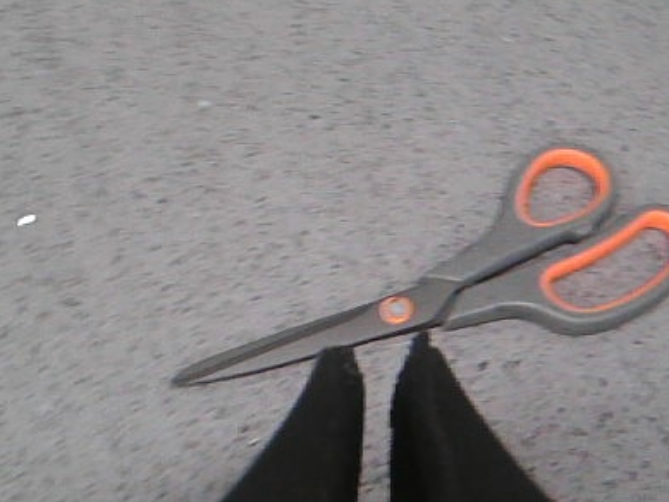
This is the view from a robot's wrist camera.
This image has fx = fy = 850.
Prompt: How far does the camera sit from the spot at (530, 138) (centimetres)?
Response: Approximately 35.8 cm.

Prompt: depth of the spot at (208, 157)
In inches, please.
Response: Looks like 13.9 in.

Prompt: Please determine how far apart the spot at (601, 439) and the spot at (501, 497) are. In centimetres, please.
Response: Estimated: 23.1 cm.

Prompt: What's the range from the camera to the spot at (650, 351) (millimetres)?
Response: The spot at (650, 351) sits about 310 mm away.

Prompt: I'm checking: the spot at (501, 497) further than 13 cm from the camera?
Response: no

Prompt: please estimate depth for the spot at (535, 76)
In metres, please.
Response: The camera is 0.375 m from the spot at (535, 76).

